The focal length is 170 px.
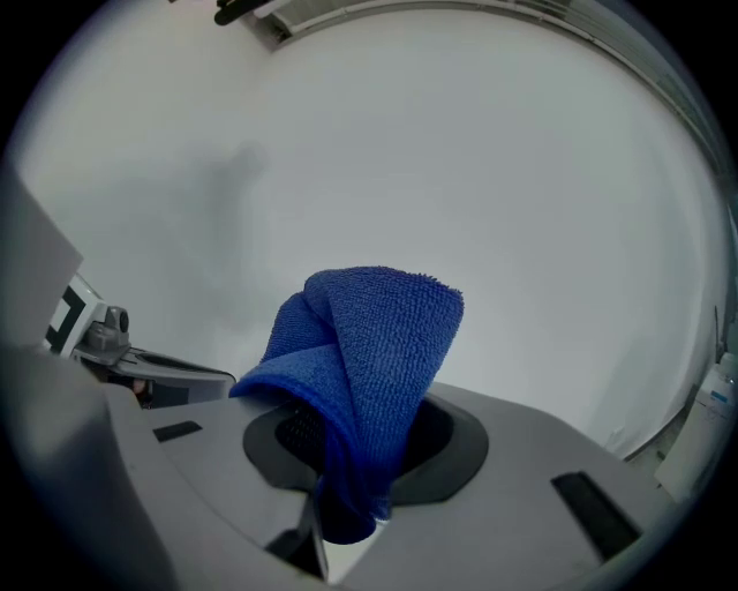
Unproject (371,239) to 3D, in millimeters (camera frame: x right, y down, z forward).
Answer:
(4, -105, 340)

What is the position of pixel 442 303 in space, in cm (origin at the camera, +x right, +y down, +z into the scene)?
(3.0, 0.5, 6.9)

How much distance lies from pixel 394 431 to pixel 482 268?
334 millimetres

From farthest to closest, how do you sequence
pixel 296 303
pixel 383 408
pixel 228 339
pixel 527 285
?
pixel 228 339
pixel 527 285
pixel 296 303
pixel 383 408

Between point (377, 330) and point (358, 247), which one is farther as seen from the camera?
point (358, 247)

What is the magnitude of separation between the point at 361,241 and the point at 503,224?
29.1 cm

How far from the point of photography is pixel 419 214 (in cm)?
32.3

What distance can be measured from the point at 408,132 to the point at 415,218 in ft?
0.728

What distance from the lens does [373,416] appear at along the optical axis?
0.065 m

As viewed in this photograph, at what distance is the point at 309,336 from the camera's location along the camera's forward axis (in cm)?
10.3

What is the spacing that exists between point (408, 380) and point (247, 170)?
0.596m

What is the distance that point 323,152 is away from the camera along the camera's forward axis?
0.341 m

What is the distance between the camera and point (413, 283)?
0.244 ft

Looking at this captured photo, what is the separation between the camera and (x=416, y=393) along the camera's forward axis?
0.064 meters

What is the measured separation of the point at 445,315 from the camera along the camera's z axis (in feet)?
0.226

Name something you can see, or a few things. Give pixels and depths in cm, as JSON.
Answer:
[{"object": "blue cloth", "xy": [369, 346], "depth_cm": 7.3}]

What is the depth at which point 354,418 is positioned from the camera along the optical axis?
6.6 cm

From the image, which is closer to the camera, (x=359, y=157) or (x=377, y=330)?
(x=377, y=330)
